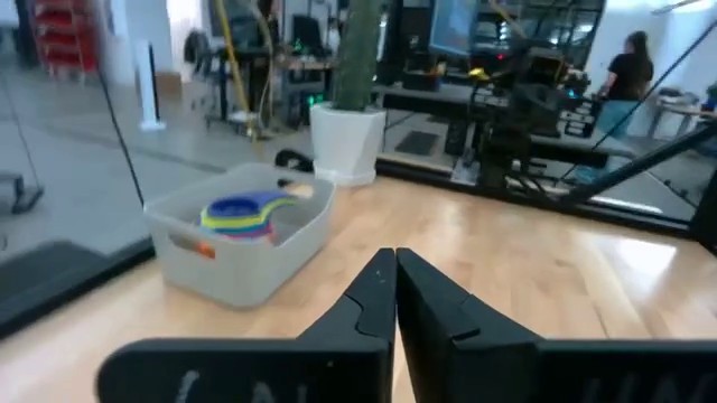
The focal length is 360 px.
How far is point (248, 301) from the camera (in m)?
0.348
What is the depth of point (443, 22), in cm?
106.7
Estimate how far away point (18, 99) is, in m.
4.116
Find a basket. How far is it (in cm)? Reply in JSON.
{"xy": [235, 270], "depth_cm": 32.7}
